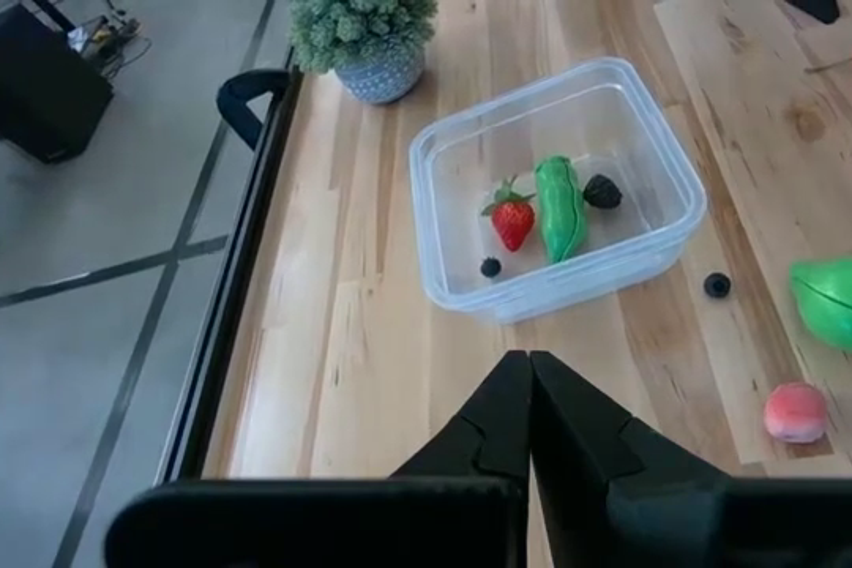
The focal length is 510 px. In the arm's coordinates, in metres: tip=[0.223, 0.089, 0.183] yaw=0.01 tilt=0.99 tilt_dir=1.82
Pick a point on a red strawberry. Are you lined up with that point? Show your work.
Red strawberry: pixel (513, 218)
Where the gripper would land if lowered vertically: (639, 526)
Offset right in the picture ~ -0.053 m
Offset up in the picture ~ 0.202 m
Picture right, in the arm's axes = (cos(yaw), sin(yaw)) = (cos(0.01), sin(0.01)) = (1.000, 0.010)
Picture up, in the arm's axes = (-sin(yaw), cos(yaw)) = (-0.010, 1.000)
Move = offset right * picture right + offset up * picture up = -0.053 * (1.000, 0.010) + 0.202 * (-0.010, 1.000) = (-0.055, 0.201) m
Goal = tip + move = (0.223, 0.089) + (-0.055, 0.201) = (0.168, 0.290) m
Length of the move = sqrt((-0.055)**2 + 0.201**2) = 0.208 m
Lined up (within 0.02 m)? 0.208 >= 0.02, so no
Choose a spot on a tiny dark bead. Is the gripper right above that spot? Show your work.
Tiny dark bead: pixel (489, 267)
Where the gripper would land if lowered vertically: (639, 526)
Offset right in the picture ~ -0.076 m
Offset up in the picture ~ 0.175 m
Picture right, in the arm's axes = (cos(yaw), sin(yaw)) = (cos(0.01), sin(0.01)) = (1.000, 0.010)
Picture up, in the arm's axes = (-sin(yaw), cos(yaw)) = (-0.010, 1.000)
Move = offset right * picture right + offset up * picture up = -0.076 * (1.000, 0.010) + 0.175 * (-0.010, 1.000) = (-0.078, 0.174) m
Goal = tip + move = (0.223, 0.089) + (-0.078, 0.174) = (0.145, 0.263) m
Length of the move = sqrt((-0.078)**2 + 0.174**2) = 0.191 m
Lined up (within 0.02 m)? 0.191 >= 0.02, so no
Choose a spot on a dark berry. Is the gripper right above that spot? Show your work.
Dark berry: pixel (605, 190)
Where the gripper would land if lowered vertically: (639, 526)
Offset right in the picture ~ 0.013 m, ignoring height (the point only appears left of the landing spot because of the viewpoint)
Offset up in the picture ~ 0.214 m
Picture right, in the arm's axes = (cos(yaw), sin(yaw)) = (cos(0.01), sin(0.01)) = (1.000, 0.010)
Picture up, in the arm's axes = (-sin(yaw), cos(yaw)) = (-0.010, 1.000)
Move = offset right * picture right + offset up * picture up = 0.013 * (1.000, 0.010) + 0.214 * (-0.010, 1.000) = (0.011, 0.214) m
Goal = tip + move = (0.223, 0.089) + (0.011, 0.214) = (0.234, 0.303) m
Length of the move = sqrt(0.011**2 + 0.214**2) = 0.214 m
Lined up (within 0.02 m)? 0.214 >= 0.02, so no
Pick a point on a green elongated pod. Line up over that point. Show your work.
Green elongated pod: pixel (560, 207)
Where the gripper would land if lowered vertically: (639, 526)
Offset right in the picture ~ -0.018 m
Offset up in the picture ~ 0.197 m
Picture right, in the arm's axes = (cos(yaw), sin(yaw)) = (cos(0.01), sin(0.01)) = (1.000, 0.010)
Picture up, in the arm's axes = (-sin(yaw), cos(yaw)) = (-0.010, 1.000)
Move = offset right * picture right + offset up * picture up = -0.018 * (1.000, 0.010) + 0.197 * (-0.010, 1.000) = (-0.020, 0.197) m
Goal = tip + move = (0.223, 0.089) + (-0.020, 0.197) = (0.203, 0.286) m
Length of the move = sqrt((-0.020)**2 + 0.197**2) = 0.198 m
Lined up already (within 0.02 m)? 0.198 >= 0.02, so no
